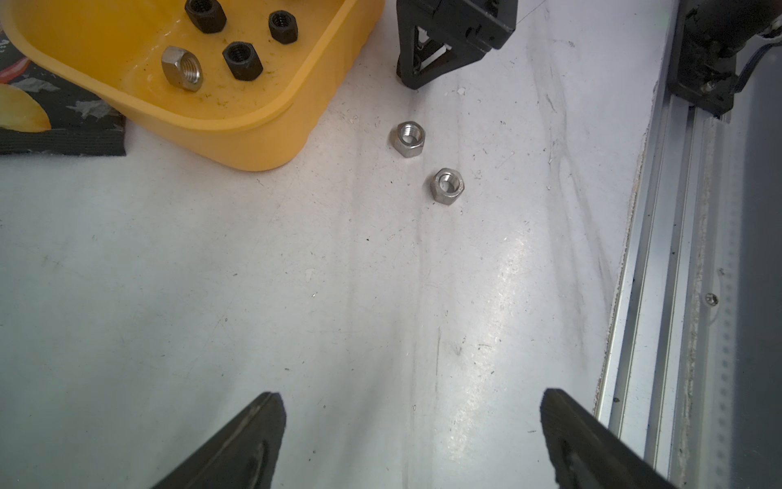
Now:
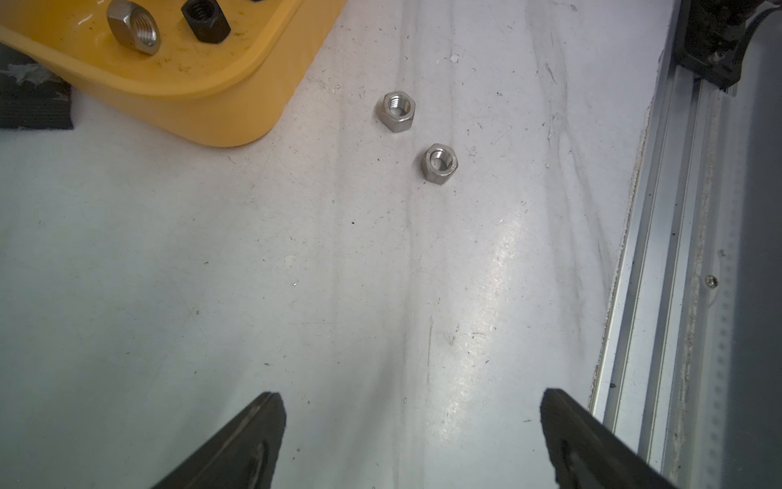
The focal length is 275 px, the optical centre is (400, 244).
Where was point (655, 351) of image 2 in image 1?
[657, 366]
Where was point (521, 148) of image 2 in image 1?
[524, 172]
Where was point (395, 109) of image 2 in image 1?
[407, 137]
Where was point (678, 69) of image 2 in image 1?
[673, 98]
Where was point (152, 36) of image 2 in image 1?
[196, 75]
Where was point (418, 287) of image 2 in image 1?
[427, 300]
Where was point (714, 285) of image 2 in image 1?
[714, 303]
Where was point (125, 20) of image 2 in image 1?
[176, 64]
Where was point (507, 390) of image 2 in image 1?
[512, 401]
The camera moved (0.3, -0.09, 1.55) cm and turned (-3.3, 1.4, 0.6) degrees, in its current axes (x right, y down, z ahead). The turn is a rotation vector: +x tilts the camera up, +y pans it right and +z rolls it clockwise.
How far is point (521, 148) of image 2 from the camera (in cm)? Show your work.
Same point in image 1: (524, 172)
Lens distortion: small
With the camera's turn undone = (524, 172) rotated by (3.3, -1.4, -0.6) degrees = (517, 154)
Shift in y = 154 - 148 = 6 px, too small to triangulate
Estimated depth ≈ 22.3 cm
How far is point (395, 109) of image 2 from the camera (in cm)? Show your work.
Same point in image 1: (407, 137)
Lens distortion: small, but non-square pixels can throw off triangulation
Estimated depth ≈ 20.6 cm
